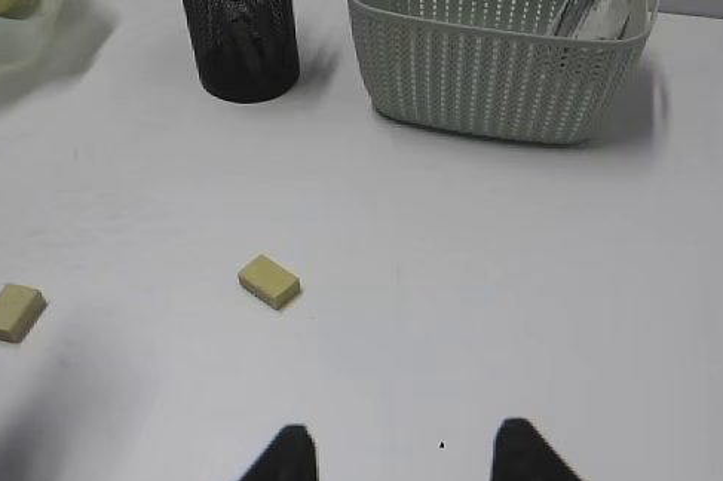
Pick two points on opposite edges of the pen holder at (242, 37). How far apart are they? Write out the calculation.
Real size ~ 7.3 cm
Opposite edges: (193, 51), (297, 51)
Size in the image = 297 - 193 = 104 px
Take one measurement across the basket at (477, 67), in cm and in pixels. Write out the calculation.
Real size ~ 17.5 cm
Opposite edges: (361, 72), (628, 72)
Size in the image = 628 - 361 = 267 px
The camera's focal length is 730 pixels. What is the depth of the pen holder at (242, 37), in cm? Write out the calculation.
Distance from the camera = focal length * real size / size in the image = 730 * 7.3 / 104 = 51.2 cm
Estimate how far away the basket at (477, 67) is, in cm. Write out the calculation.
Distance from the camera = focal length * real size / size in the image = 730 * 17.5 / 267 = 47.8 cm
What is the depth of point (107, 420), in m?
0.370
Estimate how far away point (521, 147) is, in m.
0.508
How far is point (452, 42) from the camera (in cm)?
44.8
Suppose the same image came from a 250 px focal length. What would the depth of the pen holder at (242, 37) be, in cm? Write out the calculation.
Distance from the camera = focal length * real size / size in the image = 250 * 7.3 / 104 = 17.5 cm
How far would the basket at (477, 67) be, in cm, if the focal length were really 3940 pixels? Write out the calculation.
Distance from the camera = focal length * real size / size in the image = 3940 * 17.5 / 267 = 258.2 cm
